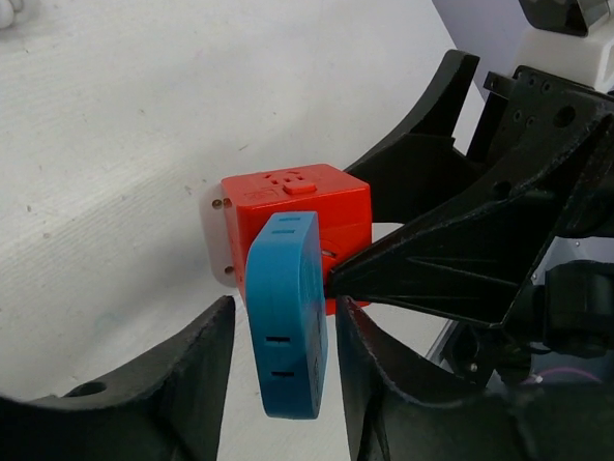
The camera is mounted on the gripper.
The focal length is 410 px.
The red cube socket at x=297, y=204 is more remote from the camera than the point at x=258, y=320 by 5 cm.
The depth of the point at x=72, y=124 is 27 cm.
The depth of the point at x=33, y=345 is 23 cm.
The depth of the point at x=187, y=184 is 30 cm.
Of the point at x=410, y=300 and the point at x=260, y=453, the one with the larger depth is the point at x=260, y=453.
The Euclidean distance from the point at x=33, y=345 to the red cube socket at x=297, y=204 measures 19 cm.
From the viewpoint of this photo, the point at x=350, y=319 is 12 cm away.
